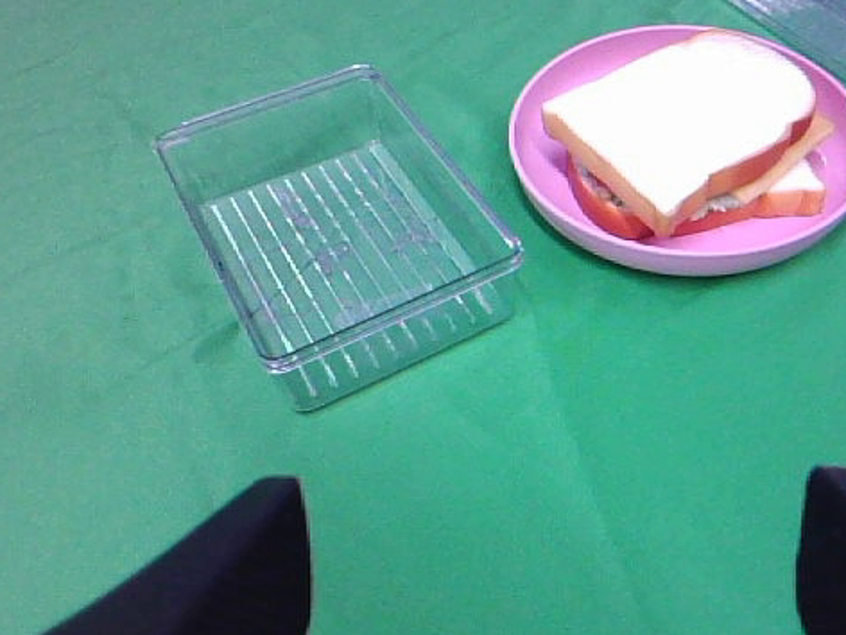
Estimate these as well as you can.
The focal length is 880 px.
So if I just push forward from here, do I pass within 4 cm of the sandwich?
no
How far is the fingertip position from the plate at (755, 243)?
39 cm
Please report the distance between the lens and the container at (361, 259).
49 cm
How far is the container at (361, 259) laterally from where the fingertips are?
left 10 cm
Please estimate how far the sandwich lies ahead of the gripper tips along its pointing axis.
38 cm
